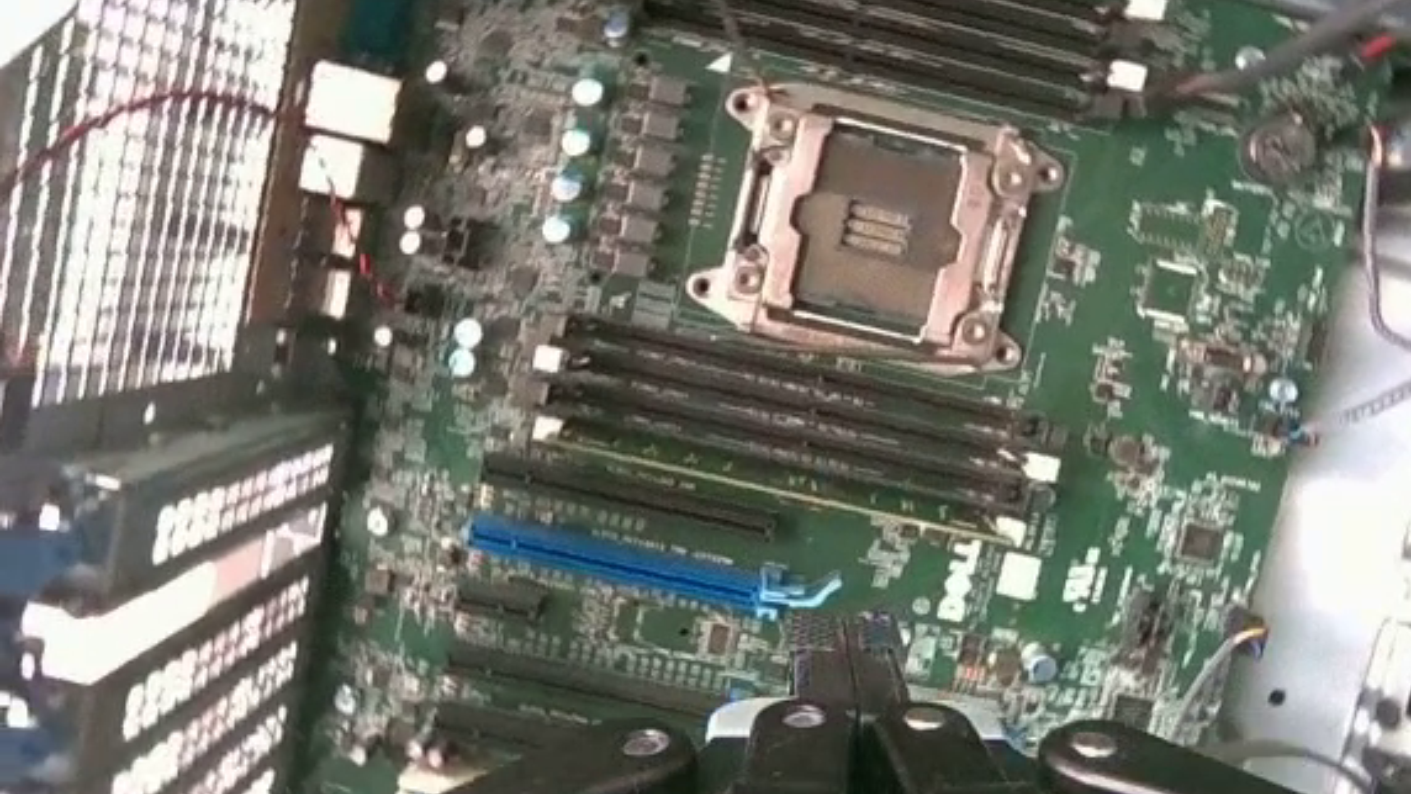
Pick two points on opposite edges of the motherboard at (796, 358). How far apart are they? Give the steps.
Real size ≈ 28.8 cm
Edges: (369, 334), (1312, 387)
Size in pixels = sqrt((1312 - 369)^2 + (387 - 334)^2) = 944 px
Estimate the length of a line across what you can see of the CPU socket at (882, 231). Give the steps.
Real size ≈ 8.3 cm
Edges: (738, 201), (1011, 259)
Size in pixels = sqrt((1011 - 738)^2 + (259 - 201)^2) = 279 px
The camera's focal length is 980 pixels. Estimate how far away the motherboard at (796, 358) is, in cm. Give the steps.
Depth = focal length * real size / size in pixels = 980 * 28.8 / 944 = 29.9 cm
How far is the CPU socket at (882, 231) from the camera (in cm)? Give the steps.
Depth = focal length * real size / size in pixels = 980 * 8.3 / 279 = 29.2 cm
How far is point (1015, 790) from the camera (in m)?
0.09
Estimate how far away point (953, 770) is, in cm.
9.7
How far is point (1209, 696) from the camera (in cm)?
31.0
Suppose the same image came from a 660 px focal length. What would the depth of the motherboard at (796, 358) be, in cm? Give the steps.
Depth = focal length * real size / size in pixels = 660 * 28.8 / 944 = 20.1 cm
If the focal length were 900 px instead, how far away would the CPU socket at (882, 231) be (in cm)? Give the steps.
Depth = focal length * real size / size in pixels = 900 * 8.3 / 279 = 26.8 cm
